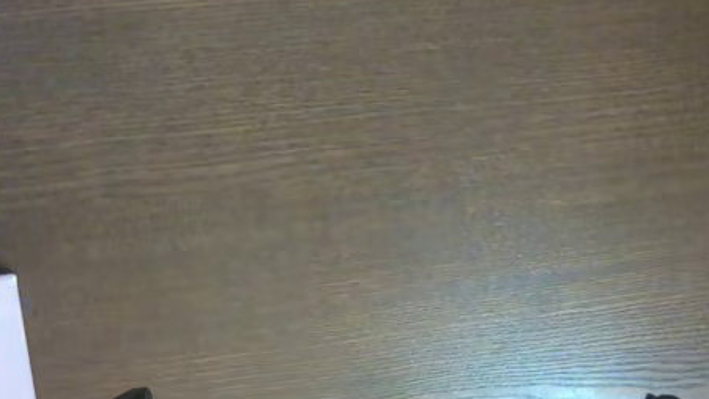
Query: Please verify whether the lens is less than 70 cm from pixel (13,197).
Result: yep
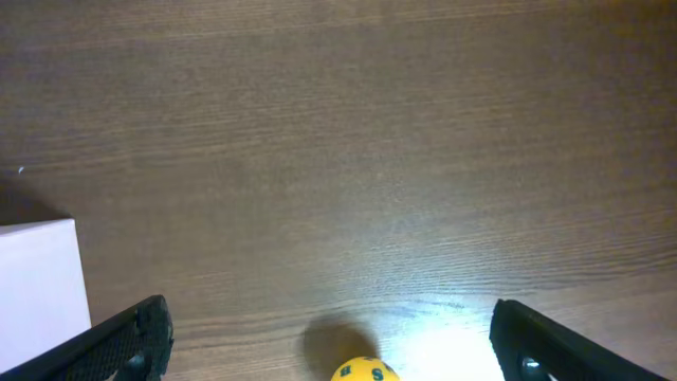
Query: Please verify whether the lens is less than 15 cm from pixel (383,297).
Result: nope
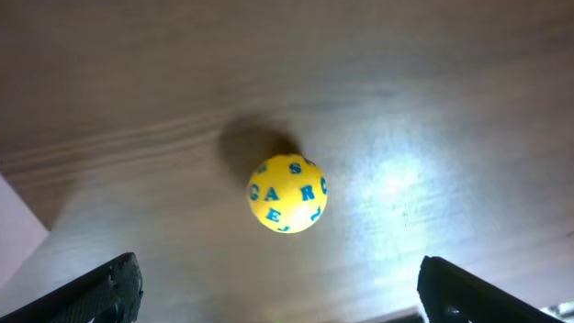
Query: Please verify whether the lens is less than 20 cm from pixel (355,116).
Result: nope
